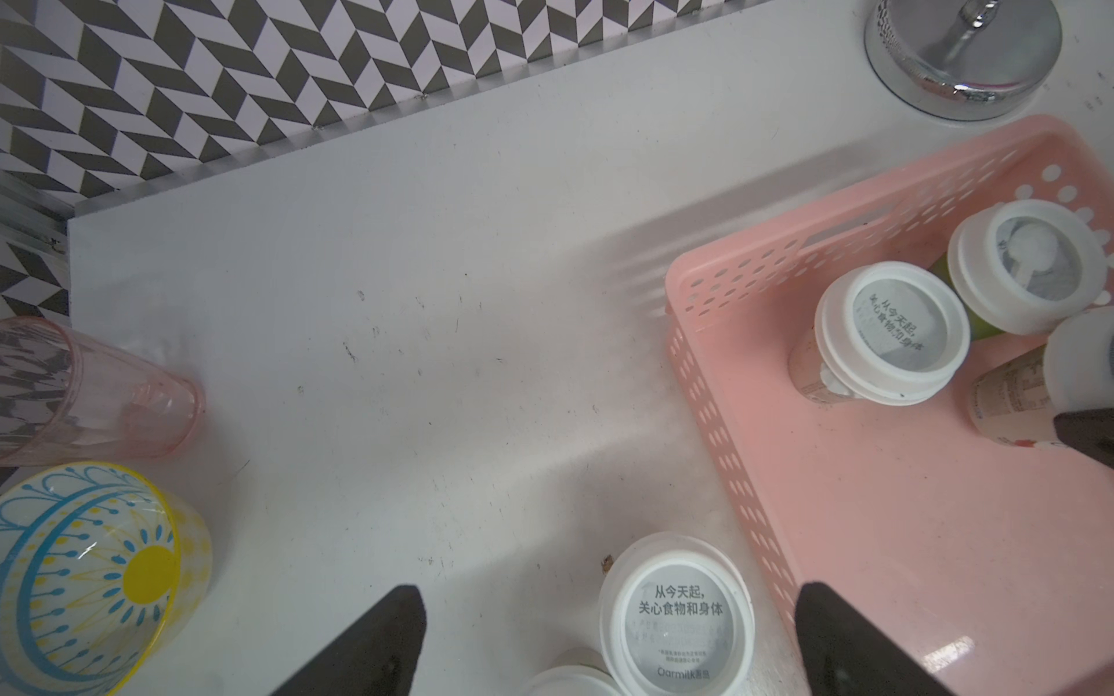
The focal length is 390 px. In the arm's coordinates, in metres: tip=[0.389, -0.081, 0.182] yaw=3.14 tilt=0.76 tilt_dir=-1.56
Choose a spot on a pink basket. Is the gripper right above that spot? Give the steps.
Pink basket: at (957, 532)
Spot straight below the gripper: (586, 528)
Error right in the picture ≈ 0.236 m
Error up in the picture ≈ -0.004 m
Picture right, in the arm's axes = (cos(yaw), sin(yaw)) = (cos(3.14), sin(3.14)) = (-1.000, 0.002)
Picture up, in the arm's axes = (-sin(yaw), cos(yaw)) = (-0.002, -1.000)
Move = error right × picture right + error up × picture up = 0.236 × (-1.000, 0.002) + (-0.004) × (-0.002, -1.000) = (-0.236, 0.004) m
Goal = tip + move = (0.389, -0.081) + (-0.236, 0.004) = (0.153, -0.077) m
Length of the move = √((-0.236)² + 0.004²) = 0.236 m
Lined up (within 0.02 m)? 0.236 ≥ 0.02, so no
